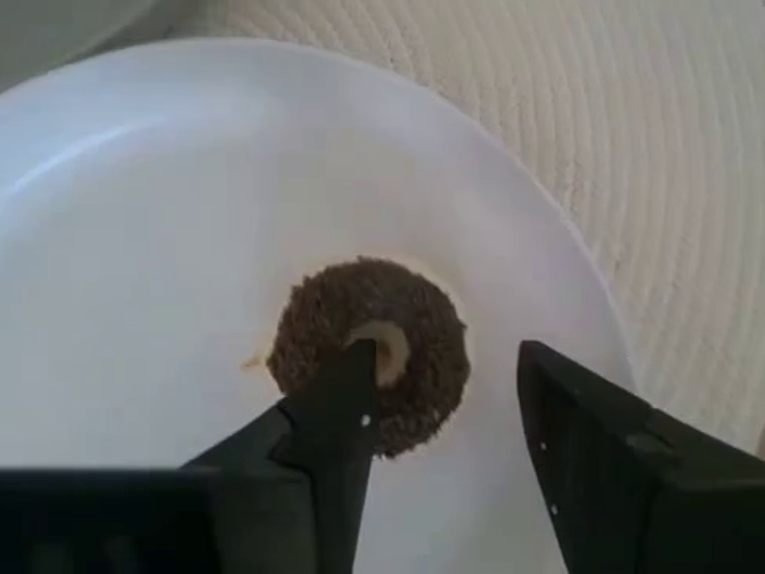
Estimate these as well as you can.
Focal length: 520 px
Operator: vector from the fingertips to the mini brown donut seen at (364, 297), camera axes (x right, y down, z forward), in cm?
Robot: (-2.0, -1.5, 1.2)
